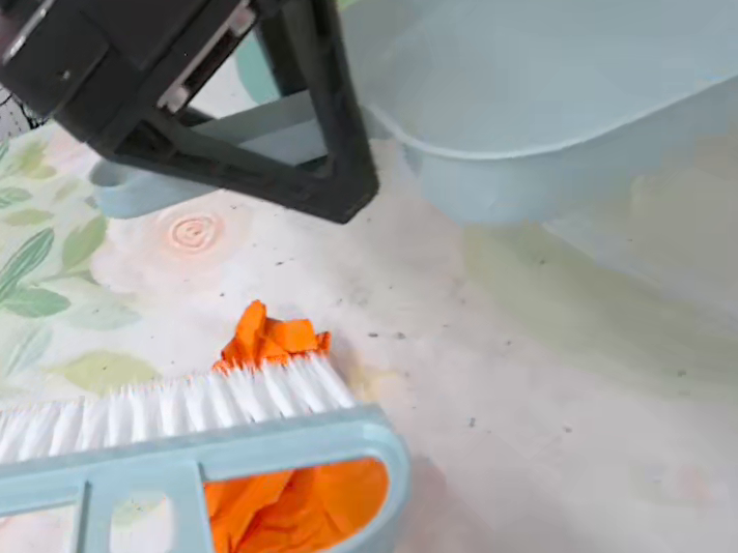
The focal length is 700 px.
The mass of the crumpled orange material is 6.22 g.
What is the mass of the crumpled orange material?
6.22 g
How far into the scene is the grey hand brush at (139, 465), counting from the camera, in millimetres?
Approximately 115 millimeters.
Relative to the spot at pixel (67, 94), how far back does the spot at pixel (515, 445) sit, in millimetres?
Approximately 184 millimeters.
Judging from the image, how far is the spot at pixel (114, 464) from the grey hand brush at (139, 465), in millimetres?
Approximately 4 millimeters.
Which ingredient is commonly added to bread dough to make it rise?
Yeast
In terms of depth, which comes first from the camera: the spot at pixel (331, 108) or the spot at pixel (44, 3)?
The spot at pixel (44, 3).
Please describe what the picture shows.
The picture shows a light blue brush with white bristles beside crumpled orange material on a floral-patterned surface, with a light blue plastic item and part of a black gripper above.
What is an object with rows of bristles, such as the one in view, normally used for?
Sweeping up debris
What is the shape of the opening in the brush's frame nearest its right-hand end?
The opening is elongated with a rounded right-hand end.
